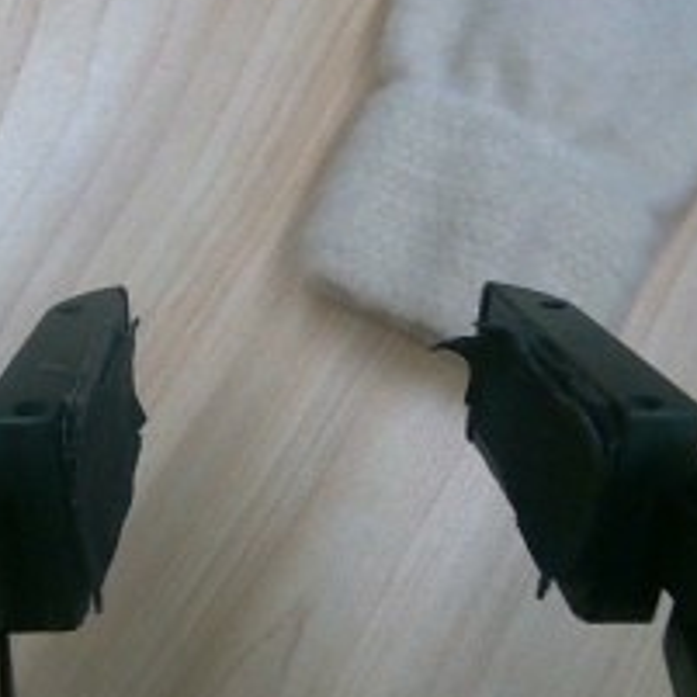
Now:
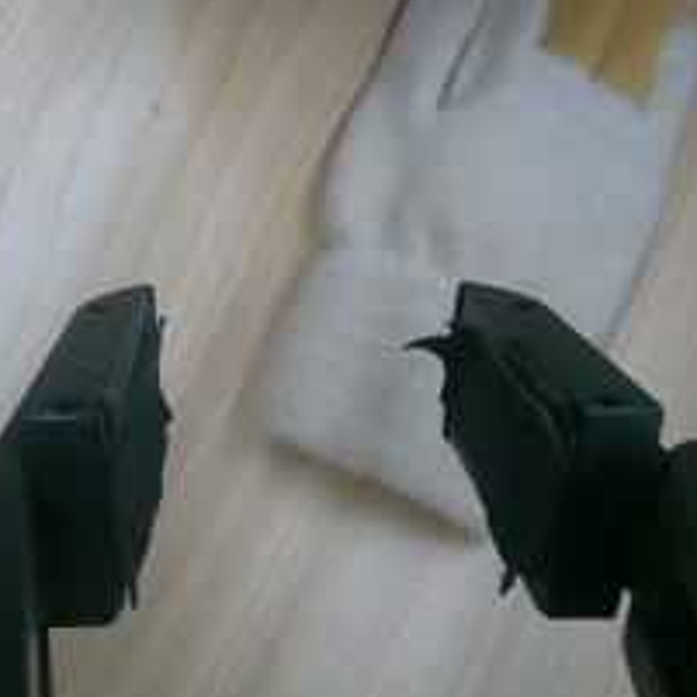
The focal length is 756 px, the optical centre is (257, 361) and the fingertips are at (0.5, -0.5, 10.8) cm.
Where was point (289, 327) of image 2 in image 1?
[340, 165]
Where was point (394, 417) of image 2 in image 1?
[451, 260]
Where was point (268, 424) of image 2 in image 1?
[313, 264]
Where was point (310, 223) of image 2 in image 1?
[368, 57]
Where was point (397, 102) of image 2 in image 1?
out of view
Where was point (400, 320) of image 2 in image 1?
[462, 160]
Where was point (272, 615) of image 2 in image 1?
[305, 472]
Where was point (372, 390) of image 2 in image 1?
[428, 233]
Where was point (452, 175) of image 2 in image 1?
[530, 3]
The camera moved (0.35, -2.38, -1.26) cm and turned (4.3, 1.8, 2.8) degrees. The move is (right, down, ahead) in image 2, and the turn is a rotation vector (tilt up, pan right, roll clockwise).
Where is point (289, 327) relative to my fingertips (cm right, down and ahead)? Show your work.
Match in image 1: (340, 165)
Lens distortion: small
With the camera's turn undone = (340, 165) rotated by (-4.3, -1.8, -2.8) degrees = (307, 222)
Parallax in y = 222 - 327 = -105 px
Pixels from centre = 222 - 361 = -139 px
Depth = (focal length × move down - pixels from centre × move ahead) / parallax = (756 × (-2.38) - (-139) × (-1.26)) / (-105) = (-1799.28 - 175.14) / (-105) = -1974.42 / (-105) = 18.8 cm
Right of the camera = (x - centre x) × depth / focal length = (289 - 257) × 18.8 / 756 = 0.8 cm
Down from the camera = (y - centre y) × depth / focal length = (327 - 361) × 18.8 / 756 = -0.8 cm
From the fingertips = (right, down, depth) - fingertips = (0.8, -0.8, 18.8) - (0.5, -0.5, 10.8) = (0.3, -0.3, 8.0) cm
If I closed now, would that point be between the fingertips? no
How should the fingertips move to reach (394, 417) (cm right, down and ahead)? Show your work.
Match in image 1: (451, 260)
Lens distortion: small
With the camera's turn undone = (451, 260) rotated by (-4.3, -1.8, -2.8) degrees = (421, 309)
Parallax in y = 309 - 417 = -108 px
Pixels from centre = 309 - 361 = -52 px
Depth = (focal length × move down - pixels from centre × move ahead) / parallax = (756 × (-2.38) - (-52) × (-1.26)) / (-108) = (-1799.28 - 65.52) / (-108) = -1864.8 / (-108) = 17.3 cm
Right of the camera = (x - centre x) × depth / focal length = (394 - 257) × 17.3 / 756 = 3.1 cm
Down from the camera = (y - centre y) × depth / focal length = (417 - 361) × 17.3 / 756 = 1.3 cm
From the fingertips = (right, down, depth) - fingertips = (3.1, 1.3, 17.3) - (0.5, -0.5, 10.8) = (2.6, 1.8, 6.5) cm
If I closed now, would that point be between the fingertips? no
